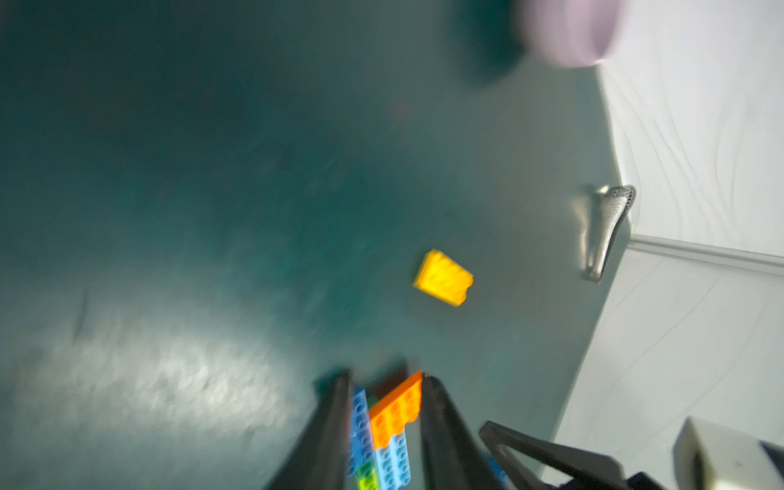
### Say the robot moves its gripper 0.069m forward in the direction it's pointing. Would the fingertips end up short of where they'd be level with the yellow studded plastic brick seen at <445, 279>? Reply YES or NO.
YES.

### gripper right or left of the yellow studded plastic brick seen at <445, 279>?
Left.

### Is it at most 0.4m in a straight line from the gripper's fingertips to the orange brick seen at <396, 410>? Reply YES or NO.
YES.

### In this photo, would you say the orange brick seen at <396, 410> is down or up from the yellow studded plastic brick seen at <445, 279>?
Down.

